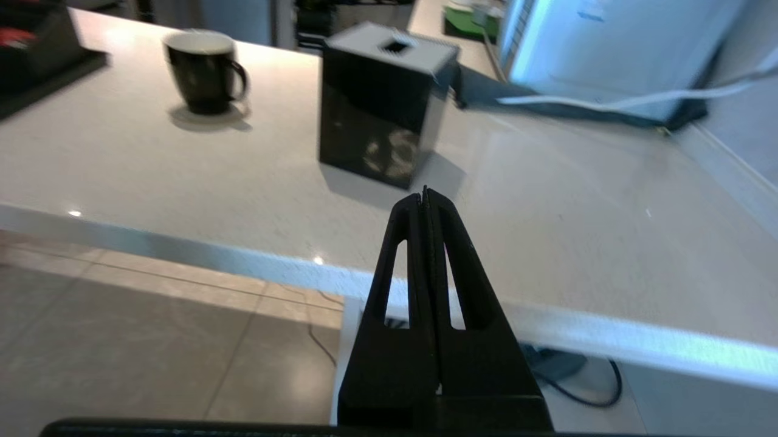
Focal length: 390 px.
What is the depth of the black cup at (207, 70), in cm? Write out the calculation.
True span: about 11.3 cm
Edge pixels: (192, 29), (223, 112)
Span in the image = sqrt((223 - 192)^2 + (112 - 29)^2) = 89 px
Depth = focal length * true span / span in the image = 390 * 11.3 / 89 = 49.5 cm
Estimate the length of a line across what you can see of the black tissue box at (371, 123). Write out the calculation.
True span: about 17.0 cm
Edge pixels: (357, 173), (398, 31)
Span in the image = sqrt((398 - 357)^2 + (173 - 31)^2) = 148 px
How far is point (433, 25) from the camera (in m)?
0.922
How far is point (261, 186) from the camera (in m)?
0.436
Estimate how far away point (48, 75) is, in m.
0.530
